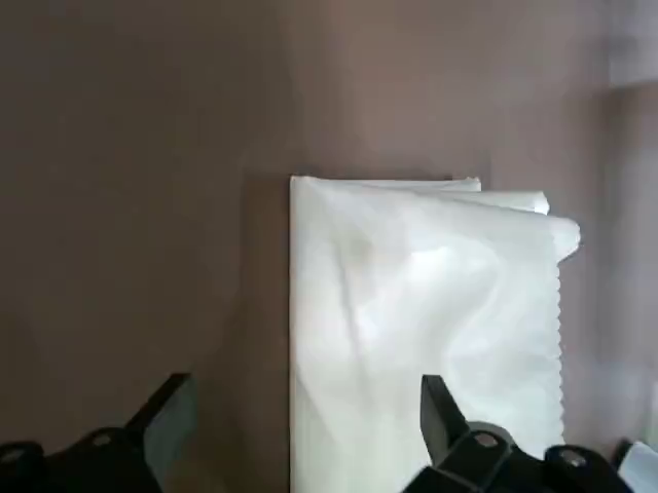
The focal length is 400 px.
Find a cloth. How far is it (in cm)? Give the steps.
Position in the image: (423, 328)
Edge pixels: (290, 334), (559, 334)
Size in the image = 559 − 290 = 269 px
Real size ≈ 15.7 cm
Distance = focal length × real size / size in the image = 400 × 15.7 / 269 = 23.3 cm
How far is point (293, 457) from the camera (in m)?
0.243
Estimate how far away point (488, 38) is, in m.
0.324
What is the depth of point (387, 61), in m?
0.266
